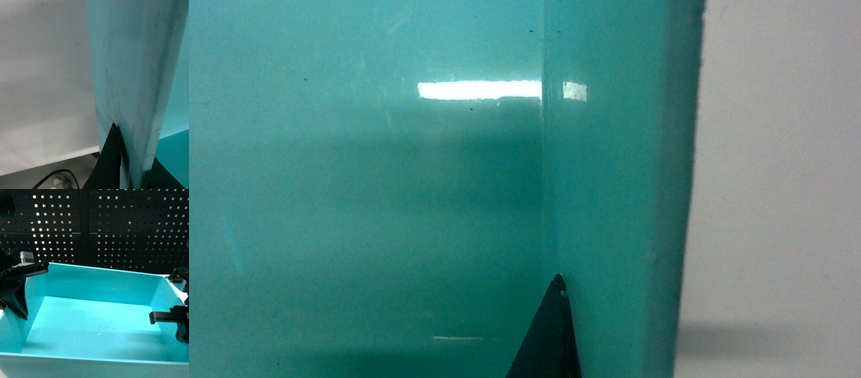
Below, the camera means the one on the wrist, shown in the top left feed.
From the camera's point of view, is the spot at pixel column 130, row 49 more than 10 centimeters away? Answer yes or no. No.
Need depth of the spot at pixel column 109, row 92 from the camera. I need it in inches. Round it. 4 inches.
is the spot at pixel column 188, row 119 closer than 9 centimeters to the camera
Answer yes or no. No.
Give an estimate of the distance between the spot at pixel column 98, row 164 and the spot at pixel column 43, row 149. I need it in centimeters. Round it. 20 centimeters.
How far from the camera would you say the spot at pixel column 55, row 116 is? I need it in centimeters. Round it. 22 centimeters.
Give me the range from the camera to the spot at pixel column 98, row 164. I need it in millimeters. 67 millimeters.
